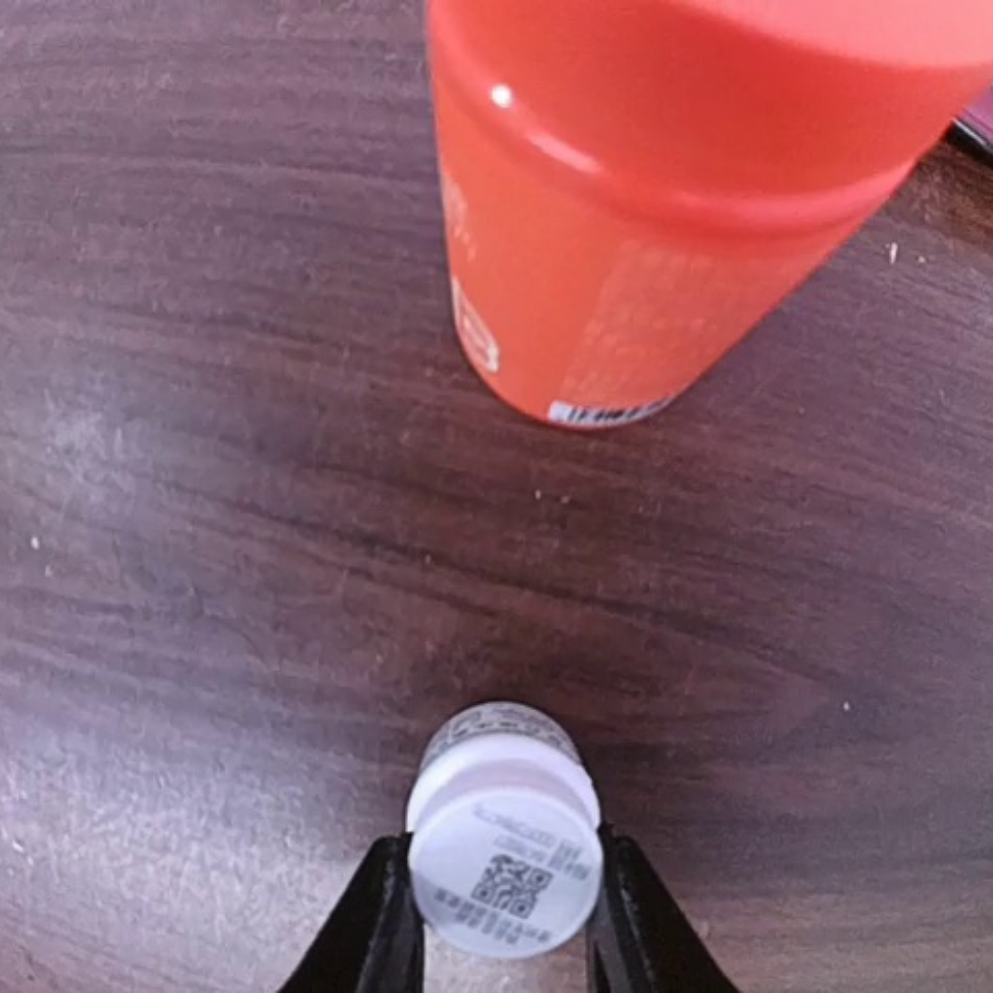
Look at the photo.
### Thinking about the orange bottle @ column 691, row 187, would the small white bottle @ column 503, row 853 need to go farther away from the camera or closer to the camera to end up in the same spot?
closer

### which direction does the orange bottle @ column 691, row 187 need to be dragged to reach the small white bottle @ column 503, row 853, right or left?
left

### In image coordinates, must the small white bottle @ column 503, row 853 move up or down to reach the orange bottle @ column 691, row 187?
up

